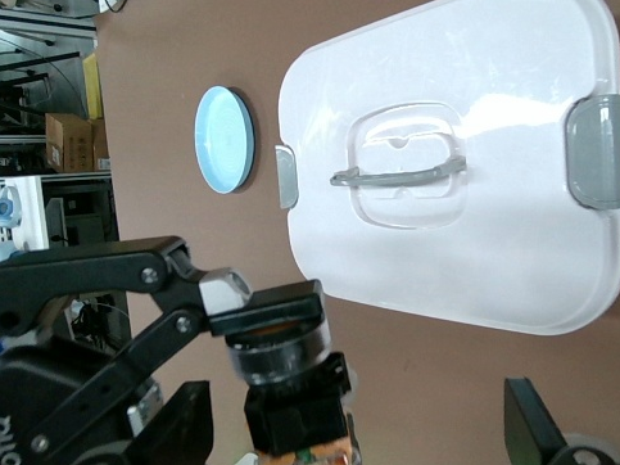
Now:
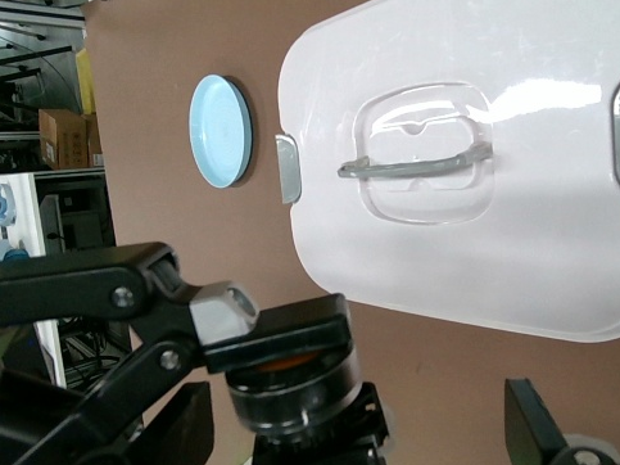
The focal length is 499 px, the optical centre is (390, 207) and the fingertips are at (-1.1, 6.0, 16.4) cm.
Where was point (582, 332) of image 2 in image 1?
[538, 325]
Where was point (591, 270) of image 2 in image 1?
[548, 270]
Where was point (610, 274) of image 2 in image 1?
[564, 274]
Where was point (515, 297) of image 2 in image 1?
[483, 294]
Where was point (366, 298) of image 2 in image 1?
[355, 296]
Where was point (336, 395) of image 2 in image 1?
[309, 354]
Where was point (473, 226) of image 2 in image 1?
[448, 231]
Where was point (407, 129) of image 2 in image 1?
[393, 142]
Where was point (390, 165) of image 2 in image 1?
[377, 175]
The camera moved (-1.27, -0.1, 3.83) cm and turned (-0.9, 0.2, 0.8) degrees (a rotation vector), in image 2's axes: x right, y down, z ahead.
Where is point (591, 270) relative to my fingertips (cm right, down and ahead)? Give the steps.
In image 1: (548, 270)
Lens distortion: small
With the camera's turn undone = (548, 270) rotated by (0.9, -0.2, -0.8) degrees = (547, 260)
Shift in x = 547 - 591 = -44 px
Pixels from centre = 547 - 390 = 157 px
Depth = (focal length × move right - pixels from centre × move ahead) / shift = (499 × (-1.27) - 157 × 3.83) / (-44) = (-633.73 - 601.31) / (-44) = -1235.04 / (-44) = 28.1 cm
Right of the camera = (x - centre x) × depth / focal length = (591 - 390) × 28.1 / 499 = 11.3 cm
Down from the camera = (y - centre y) × depth / focal length = (270 - 207) × 28.1 / 499 = 3.5 cm
Offset = (right, down, depth) - fingertips = (11.3, 3.5, 28.1) - (-1.1, 6.0, 16.4) = (12.4, -2.5, 11.7) cm
Would closing now pinch that exact spot? no
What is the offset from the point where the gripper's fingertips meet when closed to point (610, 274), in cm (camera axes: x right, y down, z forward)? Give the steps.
In image 1: (564, 274)
Lens distortion: small
With the camera's turn undone = (564, 274) rotated by (0.9, -0.2, -0.8) degrees = (563, 264)
Shift in x = 563 - 610 = -47 px
Pixels from centre = 563 - 390 = 173 px
Depth = (focal length × move right - pixels from centre × move ahead) / shift = (499 × (-1.27) - 173 × 3.83) / (-47) = (-633.73 - 662.59) / (-47) = -1296.32 / (-47) = 27.6 cm
Right of the camera = (x - centre x) × depth / focal length = (610 - 390) × 27.6 / 499 = 12.2 cm
Down from the camera = (y - centre y) × depth / focal length = (274 - 207) × 27.6 / 499 = 3.7 cm
Offset = (right, down, depth) - fingertips = (12.2, 3.7, 27.6) - (-1.1, 6.0, 16.4) = (13.3, -2.3, 11.2) cm
Would closing now pinch that exact spot? no
